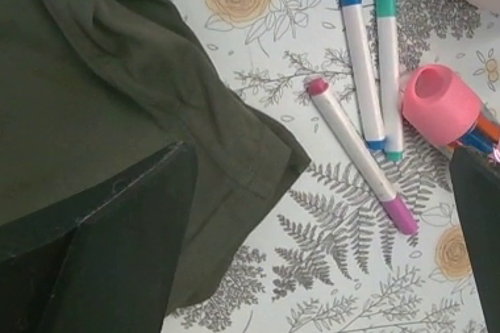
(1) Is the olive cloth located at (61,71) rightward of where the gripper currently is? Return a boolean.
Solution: False
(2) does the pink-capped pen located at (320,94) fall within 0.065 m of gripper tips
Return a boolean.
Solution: False
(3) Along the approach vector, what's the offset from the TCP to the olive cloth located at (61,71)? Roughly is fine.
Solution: Looks like 8 cm.
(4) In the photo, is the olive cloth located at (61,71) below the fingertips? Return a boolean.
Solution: False.
